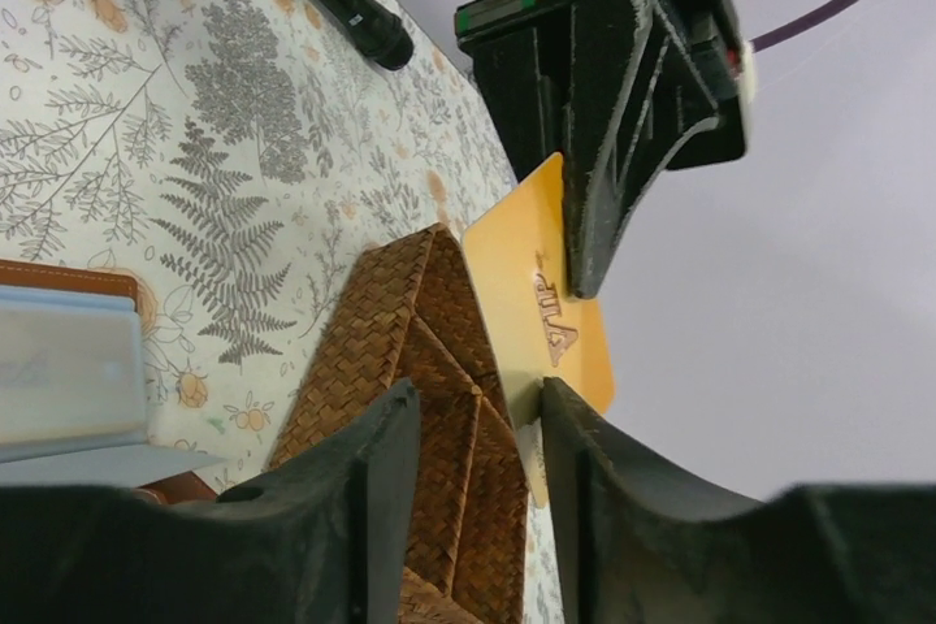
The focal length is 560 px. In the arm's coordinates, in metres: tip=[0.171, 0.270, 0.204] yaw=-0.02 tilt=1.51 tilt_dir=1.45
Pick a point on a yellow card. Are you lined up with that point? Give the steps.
Yellow card: at (546, 330)
Going straight down, the gripper lands at: (73, 496)
Offset right in the image ≈ 0.001 m
Offset up in the image ≈ 0.012 m
Image right, in the arm's axes = (cos(yaw), sin(yaw)) = (cos(-0.02), sin(-0.02)) = (1.000, -0.020)
Image up, in the arm's axes = (-sin(yaw), cos(yaw)) = (0.020, 1.000)
Move = offset right × image right + offset up × image up = 0.001 × (1.000, -0.020) + 0.012 × (0.020, 1.000) = (0.001, 0.012) m
Goal = tip + move = (0.171, 0.270) + (0.001, 0.012) = (0.172, 0.282) m
Distance to move = √(0.001² + 0.012²) = 0.012 m
Lined up (within 0.02 m)? 0.012 < 0.02, so yes
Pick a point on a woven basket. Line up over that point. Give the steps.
Woven basket: at (404, 332)
Going straight down, the gripper lands at: (73, 496)
Offset right in the image ≈ 0.119 m
Offset up in the image ≈ 0.121 m
Image right, in the arm's axes = (cos(yaw), sin(yaw)) = (cos(-0.02), sin(-0.02)) = (1.000, -0.020)
Image up, in the arm's axes = (-sin(yaw), cos(yaw)) = (0.020, 1.000)
Move = offset right × image right + offset up × image up = 0.119 × (1.000, -0.020) + 0.121 × (0.020, 1.000) = (0.121, 0.119) m
Goal = tip + move = (0.171, 0.270) + (0.121, 0.119) = (0.292, 0.389) m
Distance to move = √(0.121² + 0.119²) = 0.170 m
Lined up before the move (within 0.02 m)? 0.170 ≥ 0.02, so no
